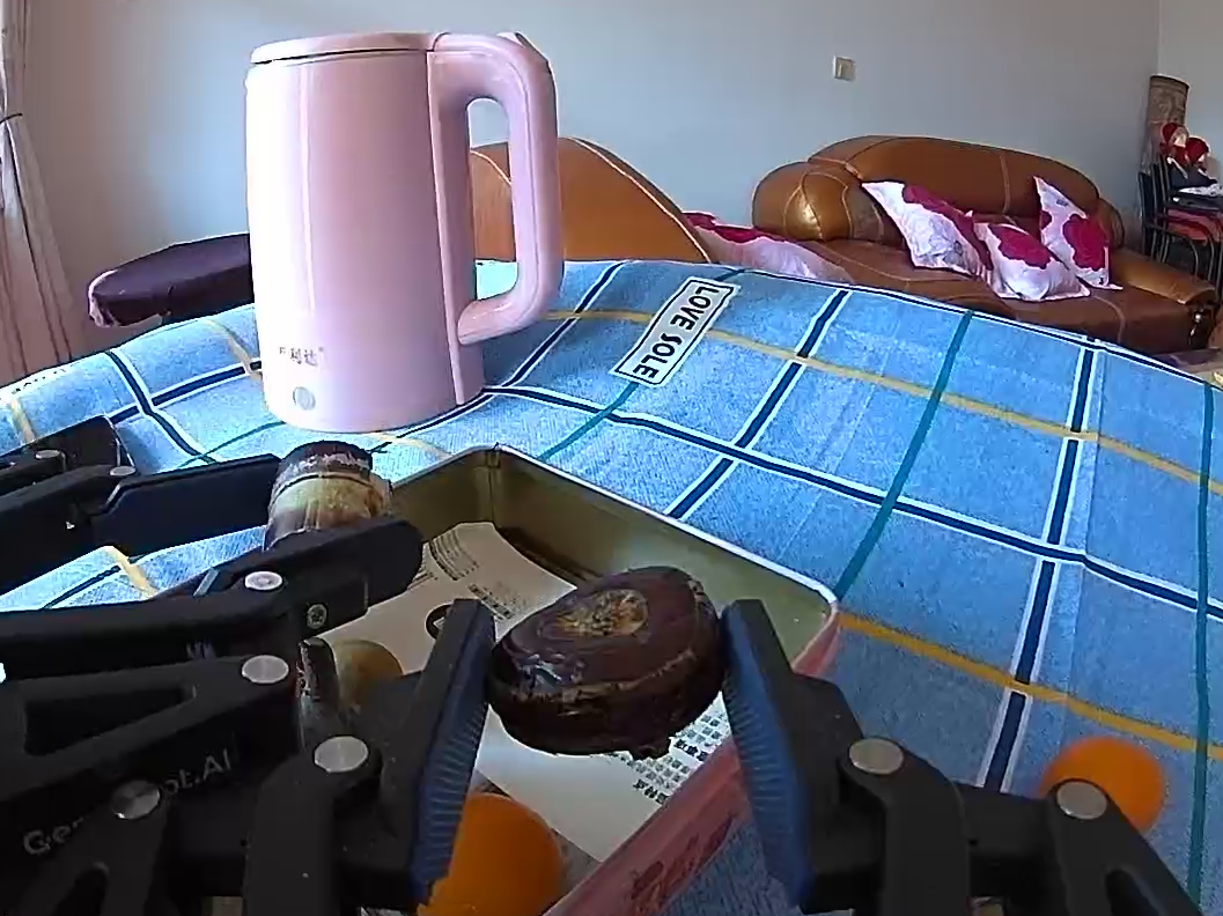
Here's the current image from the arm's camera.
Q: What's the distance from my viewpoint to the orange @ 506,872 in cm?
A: 13.1
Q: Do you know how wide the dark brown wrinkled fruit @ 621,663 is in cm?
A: 3.8
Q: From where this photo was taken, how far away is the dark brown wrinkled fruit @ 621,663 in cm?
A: 10.3
